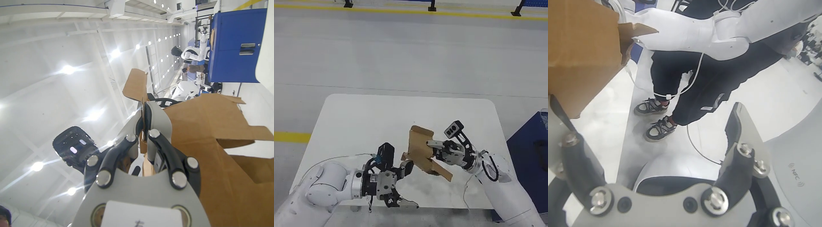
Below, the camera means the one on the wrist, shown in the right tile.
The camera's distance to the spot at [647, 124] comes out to 1273 mm.
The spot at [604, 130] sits 372 mm from the camera.
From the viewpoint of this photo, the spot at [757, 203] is 86 mm away.
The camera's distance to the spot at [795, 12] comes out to 317 mm.
